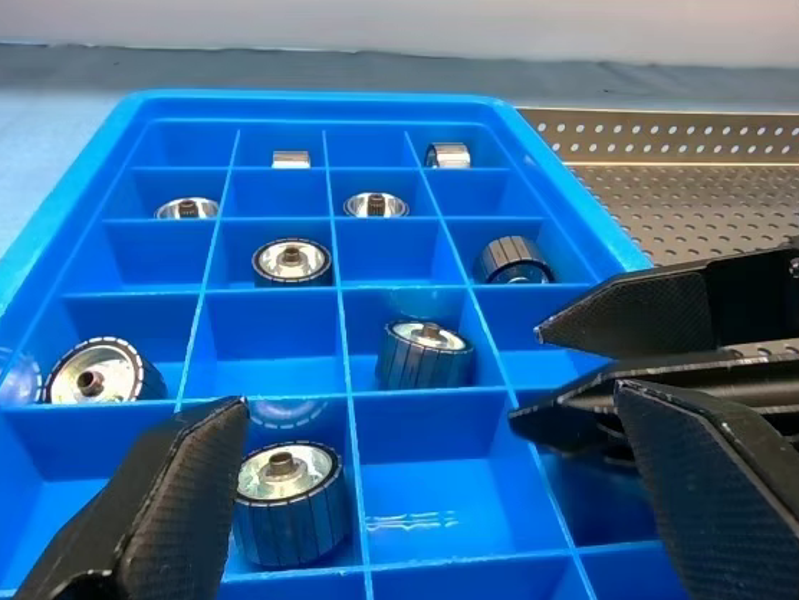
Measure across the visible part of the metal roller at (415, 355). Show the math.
Actual span ≈ 3.4 cm
Endpoints: (380, 355), (473, 355)
Span in pixels = 473 - 380 = 93 px
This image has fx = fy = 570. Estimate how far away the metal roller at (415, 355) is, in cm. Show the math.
Distance = focal length * actual span / span in pixels = 570 * 3.4 / 93 = 20.8 cm
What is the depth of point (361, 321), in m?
0.224
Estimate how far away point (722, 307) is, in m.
0.165
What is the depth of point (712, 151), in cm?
44.2
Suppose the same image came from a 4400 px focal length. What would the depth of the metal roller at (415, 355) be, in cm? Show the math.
Distance = focal length * actual span / span in pixels = 4400 * 3.4 / 93 = 160.9 cm
